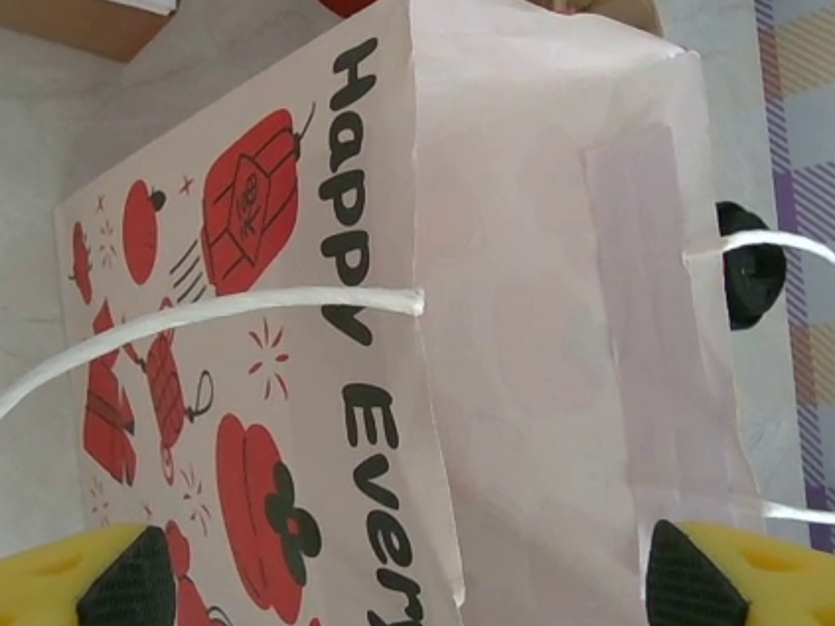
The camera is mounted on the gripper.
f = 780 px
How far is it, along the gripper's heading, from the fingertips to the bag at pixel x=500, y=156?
0.21 meters

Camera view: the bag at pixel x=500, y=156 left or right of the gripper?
right

